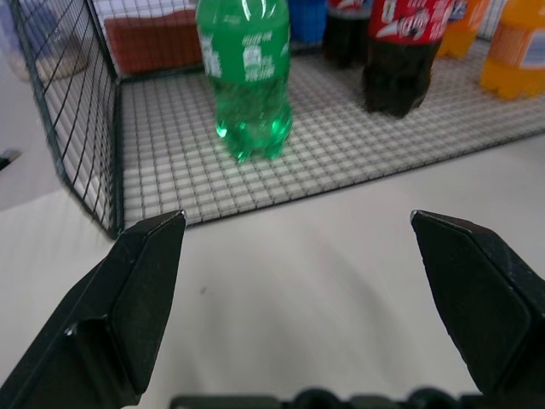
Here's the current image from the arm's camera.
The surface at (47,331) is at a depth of 0.057 meters.
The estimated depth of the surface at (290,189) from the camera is 0.255 meters.
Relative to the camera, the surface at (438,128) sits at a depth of 0.309 meters.
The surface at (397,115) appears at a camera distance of 0.315 meters.
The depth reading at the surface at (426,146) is 0.288 meters.
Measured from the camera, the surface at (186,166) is 0.280 meters away.
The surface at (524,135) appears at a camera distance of 0.293 meters.
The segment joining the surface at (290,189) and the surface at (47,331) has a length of 0.208 meters.
